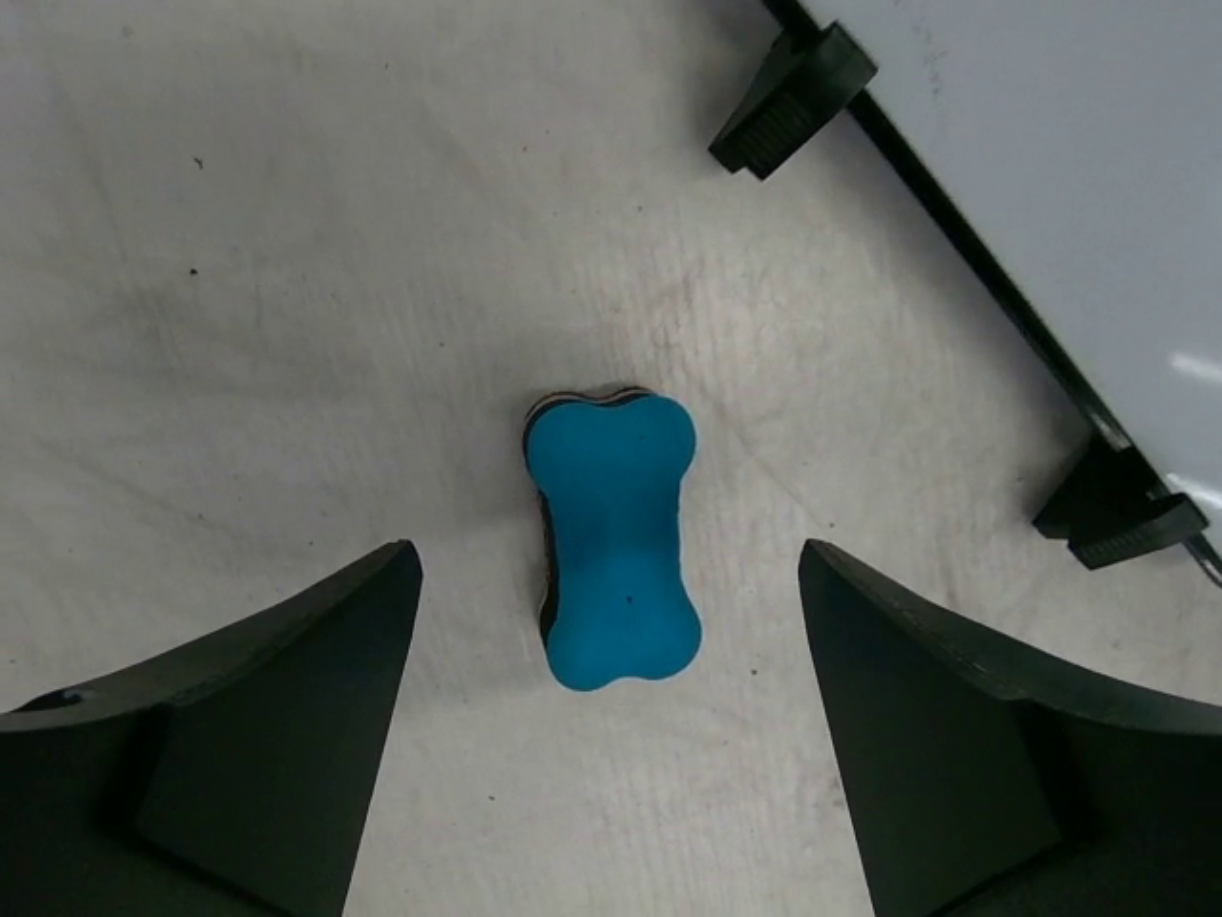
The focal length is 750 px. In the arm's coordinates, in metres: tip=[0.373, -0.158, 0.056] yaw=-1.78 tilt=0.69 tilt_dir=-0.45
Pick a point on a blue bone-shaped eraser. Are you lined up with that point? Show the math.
Blue bone-shaped eraser: pixel (608, 541)
Going straight down, the gripper lands at: (587, 521)
Error right in the image ≈ 0.005 m
Error up in the image ≈ -0.005 m
Image right, in the arm's axes = (cos(yaw), sin(yaw)) = (cos(-1.78), sin(-1.78)) = (-0.208, -0.978)
Image up, in the arm's axes = (-sin(yaw), cos(yaw)) = (0.978, -0.208)
Move = error right × image right + error up × image up = 0.005 × (-0.208, -0.978) + (-0.005) × (0.978, -0.208) = (-0.006, -0.004) m
Target = tip + move = (0.373, -0.158) + (-0.006, -0.004) = (0.367, -0.162) m
Distance to move = √((-0.006)² + (-0.004)²) = 0.007 m
Lined up (within 0.02 m)? 0.007 < 0.02, so yes
